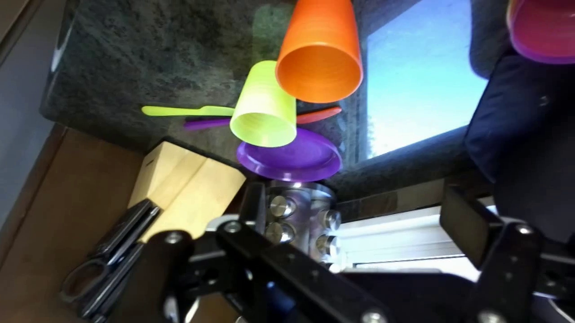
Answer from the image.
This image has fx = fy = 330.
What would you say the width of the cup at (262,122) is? ~6.8 cm
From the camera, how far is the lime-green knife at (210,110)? ~50.0 cm
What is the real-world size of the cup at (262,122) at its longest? ~10.3 cm
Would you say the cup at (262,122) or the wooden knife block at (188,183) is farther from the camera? the wooden knife block
